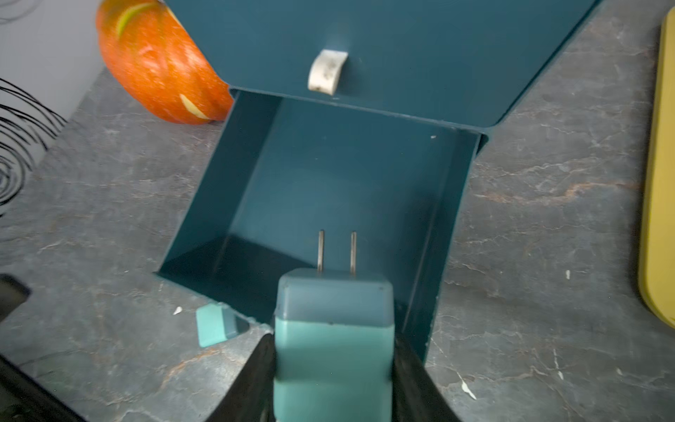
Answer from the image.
Ranking the point at (x=203, y=314) and the point at (x=226, y=76) by distance from the camera, which comes out farther? Reply in plain English.
Comparing how far the point at (x=203, y=314) and the point at (x=226, y=76) are from the camera, the farther is the point at (x=203, y=314).
Check whether the distance from the camera to the point at (x=243, y=38) is below 9 cm.
no
Distance of the point at (x=249, y=352) from the lens? Reply in plain English.
From the lens, the point at (x=249, y=352) is about 26.8 cm away.
